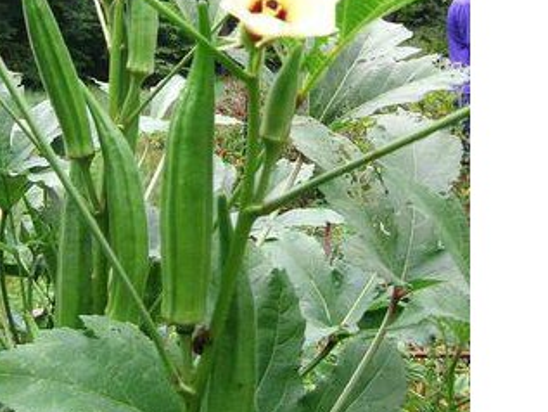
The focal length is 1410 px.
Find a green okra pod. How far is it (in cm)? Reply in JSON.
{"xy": [191, 194], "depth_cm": 79.5}
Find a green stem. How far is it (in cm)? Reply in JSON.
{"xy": [35, 135], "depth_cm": 82.1}
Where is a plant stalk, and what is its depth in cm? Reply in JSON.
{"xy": [336, 409], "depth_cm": 87.5}
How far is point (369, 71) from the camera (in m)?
1.021
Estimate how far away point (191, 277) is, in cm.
78.7
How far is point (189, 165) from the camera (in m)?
0.798
